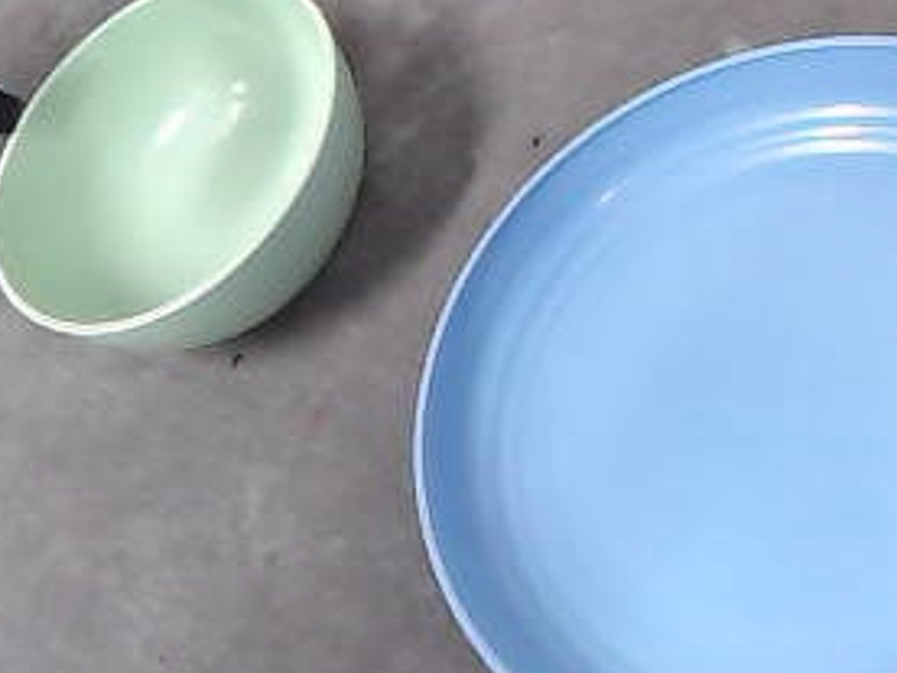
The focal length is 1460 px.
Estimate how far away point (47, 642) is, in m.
0.461
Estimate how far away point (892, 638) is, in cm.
33.7
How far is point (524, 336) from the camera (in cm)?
41.4
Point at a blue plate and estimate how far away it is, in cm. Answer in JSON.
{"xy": [827, 408], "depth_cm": 37.1}
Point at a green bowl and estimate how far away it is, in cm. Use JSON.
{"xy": [180, 151], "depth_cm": 53.7}
